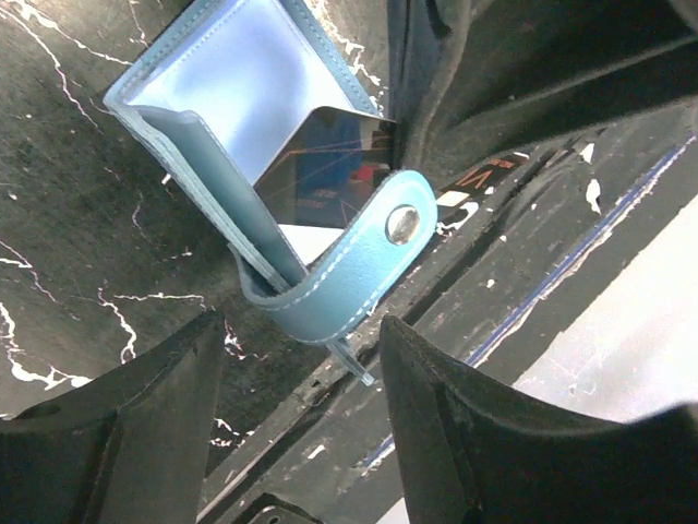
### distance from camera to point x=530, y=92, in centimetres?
Depth: 10.1 centimetres.

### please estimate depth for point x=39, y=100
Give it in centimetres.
The depth is 14.6 centimetres.

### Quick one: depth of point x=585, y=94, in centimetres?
Around 10.9 centimetres.

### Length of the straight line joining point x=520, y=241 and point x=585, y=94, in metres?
roughly 0.204 metres

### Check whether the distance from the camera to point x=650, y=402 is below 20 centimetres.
No

